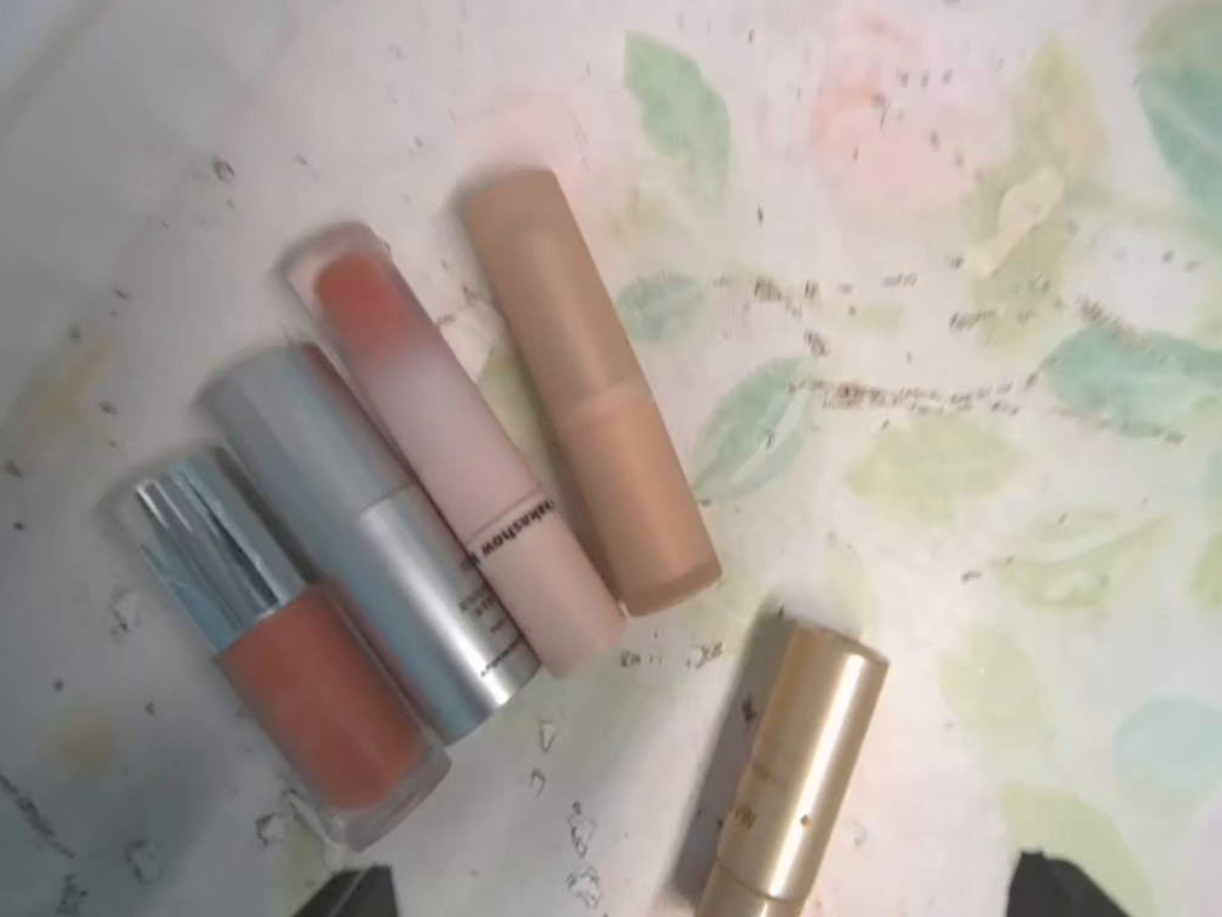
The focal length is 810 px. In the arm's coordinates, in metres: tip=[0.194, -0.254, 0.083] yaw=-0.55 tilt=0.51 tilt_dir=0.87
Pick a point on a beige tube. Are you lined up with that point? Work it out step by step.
Beige tube: at (658, 555)
Spot straight below the gripper: (672, 688)
Gap right in the image ~ -0.003 m
Gap up in the image ~ 0.028 m
Image right, in the arm's axes = (cos(yaw), sin(yaw)) = (cos(-0.55), sin(-0.55)) = (0.853, -0.523)
Image up, in the arm's axes = (-sin(yaw), cos(yaw)) = (0.523, 0.853)
Move = gap right * image right + gap up * image up = -0.003 * (0.853, -0.523) + 0.028 * (0.523, 0.853) = (0.012, 0.025) m
Goal = tip + move = (0.194, -0.254) + (0.012, 0.025) = (0.206, -0.229) m
Distance to move = sqrt(0.012**2 + 0.025**2) = 0.028 m
Lined up (within 0.02 m)? 0.028 >= 0.02, so no
